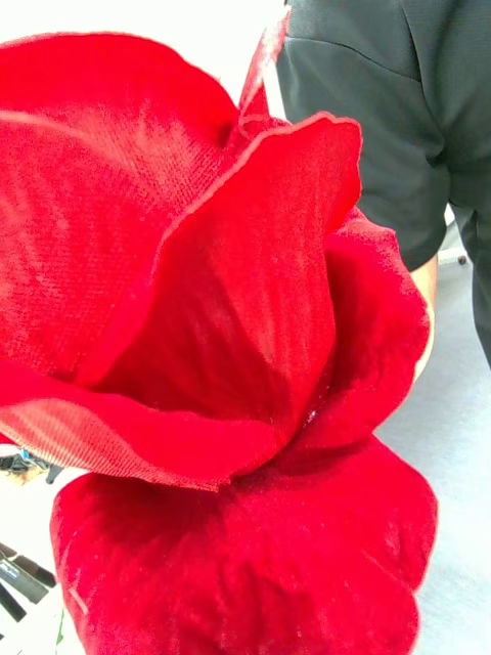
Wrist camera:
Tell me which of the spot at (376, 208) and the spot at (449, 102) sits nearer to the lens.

the spot at (449, 102)

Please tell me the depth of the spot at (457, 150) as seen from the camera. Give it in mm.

325 millimetres

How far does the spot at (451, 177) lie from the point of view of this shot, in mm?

357 millimetres

